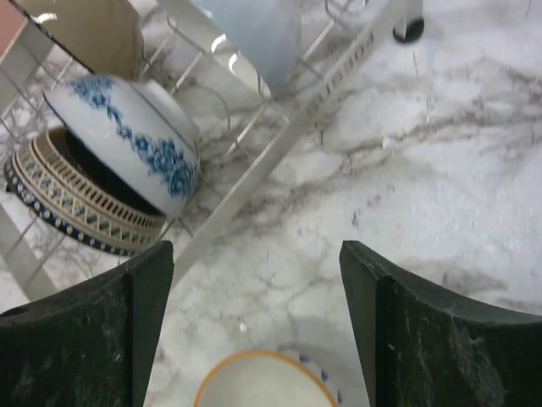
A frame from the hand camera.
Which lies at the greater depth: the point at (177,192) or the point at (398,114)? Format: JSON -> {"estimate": "point at (398,114)"}
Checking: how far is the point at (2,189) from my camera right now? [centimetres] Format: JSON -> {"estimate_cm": 41.4}
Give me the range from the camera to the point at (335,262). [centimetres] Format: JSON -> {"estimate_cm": 26.4}
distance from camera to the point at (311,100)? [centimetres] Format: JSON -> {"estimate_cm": 21.3}
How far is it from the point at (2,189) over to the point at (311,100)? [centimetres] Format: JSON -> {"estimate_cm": 41.9}
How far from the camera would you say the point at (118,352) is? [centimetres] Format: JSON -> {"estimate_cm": 9.3}
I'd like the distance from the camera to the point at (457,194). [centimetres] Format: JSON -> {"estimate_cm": 23.9}
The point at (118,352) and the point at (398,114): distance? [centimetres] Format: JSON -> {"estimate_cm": 24.6}
